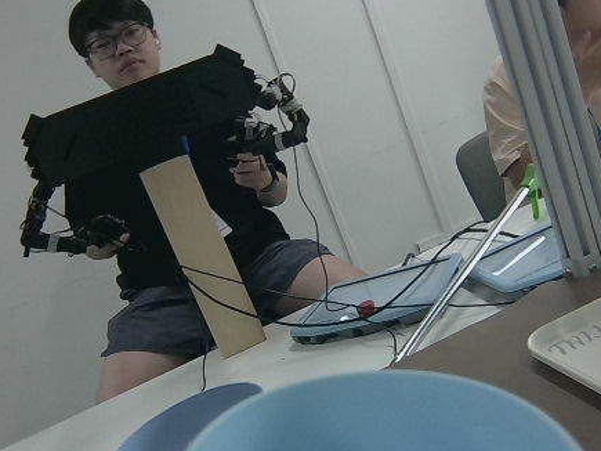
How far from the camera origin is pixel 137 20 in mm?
1684

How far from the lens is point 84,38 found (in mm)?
1675

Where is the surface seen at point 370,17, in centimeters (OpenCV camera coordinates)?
(28.3, -83.3, 259.3)

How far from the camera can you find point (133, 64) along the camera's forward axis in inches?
66.90

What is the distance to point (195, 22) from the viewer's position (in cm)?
245.3

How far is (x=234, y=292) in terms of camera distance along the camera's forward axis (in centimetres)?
124.6

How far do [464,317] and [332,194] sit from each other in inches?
66.91

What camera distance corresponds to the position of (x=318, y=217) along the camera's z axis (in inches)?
103.63

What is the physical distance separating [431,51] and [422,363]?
2223mm

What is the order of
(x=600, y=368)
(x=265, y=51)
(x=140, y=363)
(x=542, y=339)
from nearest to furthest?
(x=600, y=368)
(x=542, y=339)
(x=140, y=363)
(x=265, y=51)

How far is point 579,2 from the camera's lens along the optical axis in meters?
1.43

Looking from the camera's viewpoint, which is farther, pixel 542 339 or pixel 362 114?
pixel 362 114

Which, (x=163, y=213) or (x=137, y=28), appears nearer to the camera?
(x=163, y=213)

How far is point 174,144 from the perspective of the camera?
1212mm

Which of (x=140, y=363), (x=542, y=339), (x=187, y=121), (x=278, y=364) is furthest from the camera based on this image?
(x=140, y=363)

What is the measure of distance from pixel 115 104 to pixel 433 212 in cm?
180.8

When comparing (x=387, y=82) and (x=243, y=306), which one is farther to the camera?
(x=387, y=82)

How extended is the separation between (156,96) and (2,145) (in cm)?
142.1

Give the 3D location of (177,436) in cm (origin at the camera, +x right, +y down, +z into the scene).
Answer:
(-15.4, 26.5, 80.8)

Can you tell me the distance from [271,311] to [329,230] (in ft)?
3.85

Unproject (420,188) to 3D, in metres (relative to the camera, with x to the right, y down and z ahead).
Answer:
(0.509, -0.155, 2.707)

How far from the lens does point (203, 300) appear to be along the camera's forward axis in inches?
48.76

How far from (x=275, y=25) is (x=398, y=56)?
0.52 m
